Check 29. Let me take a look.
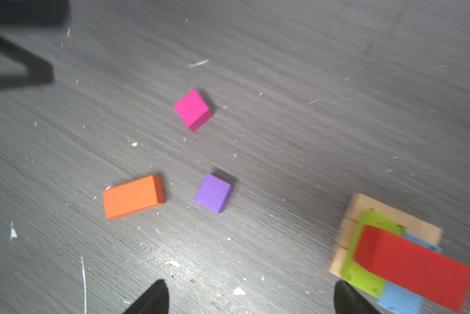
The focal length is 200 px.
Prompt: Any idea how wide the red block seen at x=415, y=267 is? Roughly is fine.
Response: About 0.03 m.

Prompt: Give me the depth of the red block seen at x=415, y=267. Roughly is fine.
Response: About 0.13 m.

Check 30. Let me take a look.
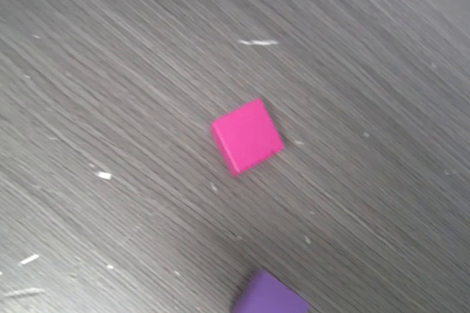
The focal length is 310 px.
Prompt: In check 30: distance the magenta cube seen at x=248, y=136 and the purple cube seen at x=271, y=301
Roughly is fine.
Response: About 0.08 m.

